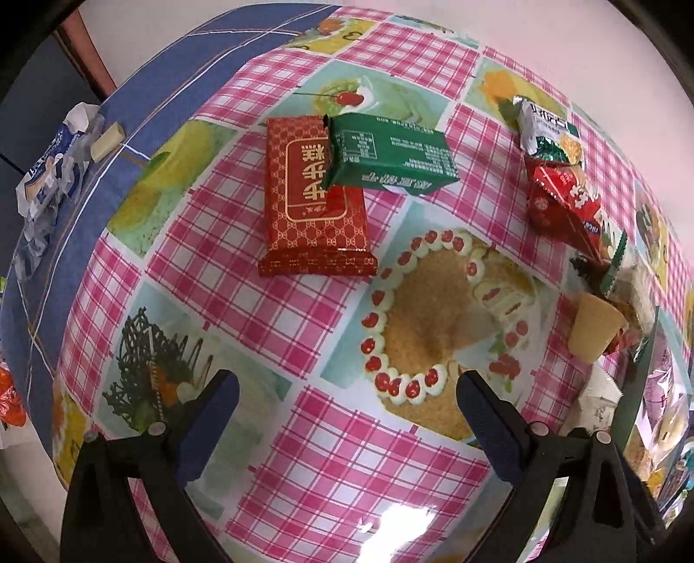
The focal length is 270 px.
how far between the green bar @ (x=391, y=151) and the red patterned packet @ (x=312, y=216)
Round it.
5 cm
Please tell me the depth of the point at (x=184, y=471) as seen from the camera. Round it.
6 cm
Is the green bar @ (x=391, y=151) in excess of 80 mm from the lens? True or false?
true
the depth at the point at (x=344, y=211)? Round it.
13 cm
